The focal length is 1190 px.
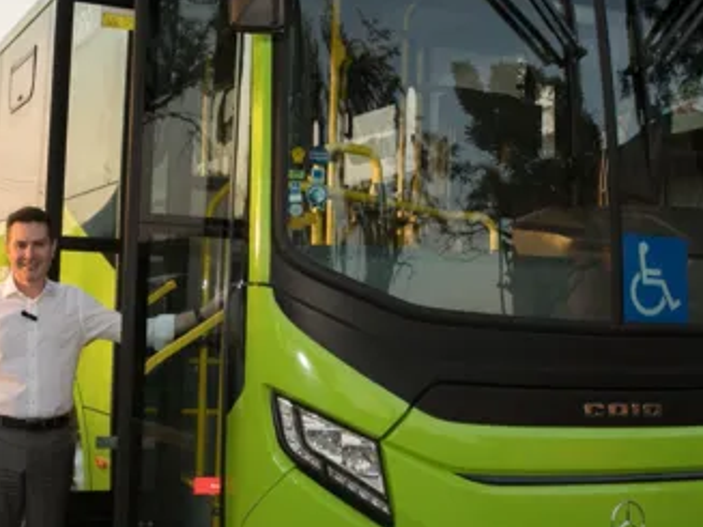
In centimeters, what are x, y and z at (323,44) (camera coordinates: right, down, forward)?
(-10, -76, 414)

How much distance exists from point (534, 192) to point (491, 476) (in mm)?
1026

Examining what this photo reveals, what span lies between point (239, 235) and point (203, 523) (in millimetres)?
1070

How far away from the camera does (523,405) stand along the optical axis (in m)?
4.10

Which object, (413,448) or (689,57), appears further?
(689,57)

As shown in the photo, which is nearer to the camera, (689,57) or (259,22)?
(259,22)

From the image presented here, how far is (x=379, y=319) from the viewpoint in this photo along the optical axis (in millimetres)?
3959

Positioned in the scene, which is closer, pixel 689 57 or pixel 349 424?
pixel 349 424

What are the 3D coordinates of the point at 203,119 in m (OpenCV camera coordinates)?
(-0.58, -0.57, 4.66)

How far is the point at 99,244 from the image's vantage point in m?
5.10

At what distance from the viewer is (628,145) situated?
14.6 feet

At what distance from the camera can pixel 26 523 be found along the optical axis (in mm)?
4673

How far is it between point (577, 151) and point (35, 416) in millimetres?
2267

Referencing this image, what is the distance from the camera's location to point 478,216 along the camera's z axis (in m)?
4.23

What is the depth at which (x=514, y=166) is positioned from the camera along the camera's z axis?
4330 mm

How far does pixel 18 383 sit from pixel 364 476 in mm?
1469

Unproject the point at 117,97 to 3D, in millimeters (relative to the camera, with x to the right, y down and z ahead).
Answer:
(-1131, -798, 5695)

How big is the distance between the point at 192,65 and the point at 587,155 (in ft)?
5.17

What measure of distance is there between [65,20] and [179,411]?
66.0 inches

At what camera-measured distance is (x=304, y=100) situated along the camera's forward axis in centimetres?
410

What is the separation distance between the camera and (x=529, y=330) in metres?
4.17
